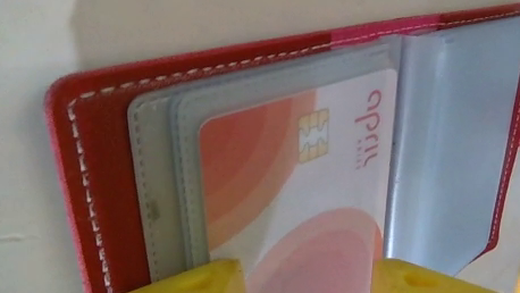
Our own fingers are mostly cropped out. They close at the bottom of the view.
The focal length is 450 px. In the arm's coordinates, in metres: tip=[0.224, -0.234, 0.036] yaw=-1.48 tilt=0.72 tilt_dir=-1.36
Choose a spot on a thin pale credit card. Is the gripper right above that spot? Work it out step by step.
Thin pale credit card: at (300, 185)
Spot straight below the gripper: (276, 256)
Offset right in the picture ~ 0.007 m
Offset up in the picture ~ 0.015 m
Picture right, in the arm's axes = (cos(yaw), sin(yaw)) = (cos(-1.48), sin(-1.48)) = (0.091, -0.996)
Picture up, in the arm's axes = (-sin(yaw), cos(yaw)) = (0.996, 0.091)
Move = offset right * picture right + offset up * picture up = 0.007 * (0.091, -0.996) + 0.015 * (0.996, 0.091) = (0.016, -0.006) m
Target = tip + move = (0.224, -0.234) + (0.016, -0.006) = (0.240, -0.240) m
Distance to move = sqrt(0.016**2 + (-0.006)**2) = 0.017 m
Lined up (within 0.02 m)? 0.017 < 0.02, so yes
